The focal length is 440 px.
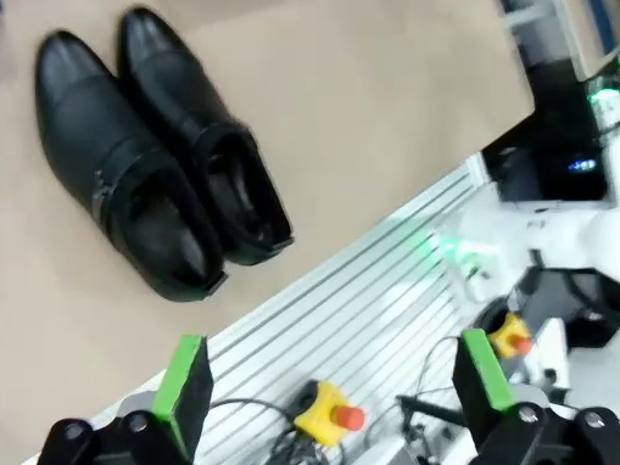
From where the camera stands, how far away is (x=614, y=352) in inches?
98.12

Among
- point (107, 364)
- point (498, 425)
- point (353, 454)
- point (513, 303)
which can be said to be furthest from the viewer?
point (513, 303)

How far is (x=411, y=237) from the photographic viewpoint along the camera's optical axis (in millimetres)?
806

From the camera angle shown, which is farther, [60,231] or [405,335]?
[405,335]

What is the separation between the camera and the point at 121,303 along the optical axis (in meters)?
0.389

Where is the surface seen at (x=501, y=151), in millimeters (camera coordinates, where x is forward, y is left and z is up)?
(1914, -894, 378)

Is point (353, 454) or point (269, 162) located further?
point (353, 454)

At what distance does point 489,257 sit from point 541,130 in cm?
123.9

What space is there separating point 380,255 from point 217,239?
46.0 centimetres

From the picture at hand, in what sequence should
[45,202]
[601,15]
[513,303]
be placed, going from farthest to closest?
[601,15] > [513,303] > [45,202]

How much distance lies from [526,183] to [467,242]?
1.747 m

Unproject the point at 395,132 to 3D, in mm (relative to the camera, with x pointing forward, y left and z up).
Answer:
(597, -118, 140)

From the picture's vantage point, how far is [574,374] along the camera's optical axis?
101.62 inches

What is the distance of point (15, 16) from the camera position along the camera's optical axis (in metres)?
0.316

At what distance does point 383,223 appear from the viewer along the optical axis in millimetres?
767

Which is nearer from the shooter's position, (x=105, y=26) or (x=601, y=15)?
(x=105, y=26)

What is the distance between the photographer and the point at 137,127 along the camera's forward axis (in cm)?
32.3

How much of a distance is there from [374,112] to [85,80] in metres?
0.375

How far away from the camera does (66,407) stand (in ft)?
1.154

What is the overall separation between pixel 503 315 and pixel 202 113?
0.841 meters

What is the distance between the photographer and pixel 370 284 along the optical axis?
752 millimetres

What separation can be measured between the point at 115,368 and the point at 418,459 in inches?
25.47

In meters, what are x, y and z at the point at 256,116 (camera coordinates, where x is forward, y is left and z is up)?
(0.473, 0.060, 0.128)
